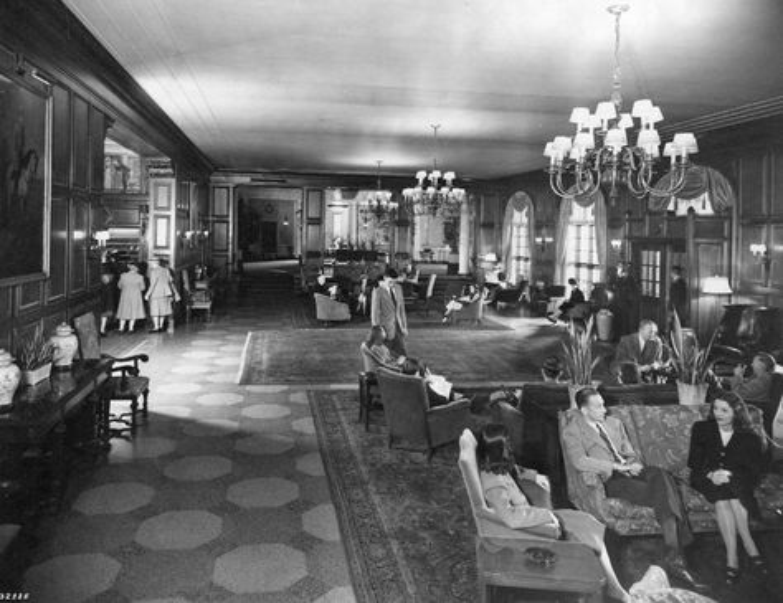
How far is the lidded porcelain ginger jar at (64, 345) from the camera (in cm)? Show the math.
Opposite edges: (62, 322), (68, 368)
True size ≈ 33.6 cm
Apparent size = √((68 − 62)² + (368 − 322)²) = 46 px
Focal length ≈ 650 px
Distance from the camera = focal length × true size / apparent size = 650 × 33.6 / 46 = 474.8 cm
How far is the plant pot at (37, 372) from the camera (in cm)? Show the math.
Opposite edges: (23, 378), (52, 367)
True size ≈ 20.3 cm
Apparent size = √((52 − 23)² + (378 − 367)²) = 31 px
Distance from the camera = focal length × true size / apparent size = 650 × 20.3 / 31 = 425.6 cm
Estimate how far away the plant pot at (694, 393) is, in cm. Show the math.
Opposite edges: (677, 393), (707, 393)
True size ≈ 21.1 cm
Apparent size = 707 − 677 = 30 px
Distance from the camera = focal length × true size / apparent size = 650 × 21.1 / 30 = 457.2 cm
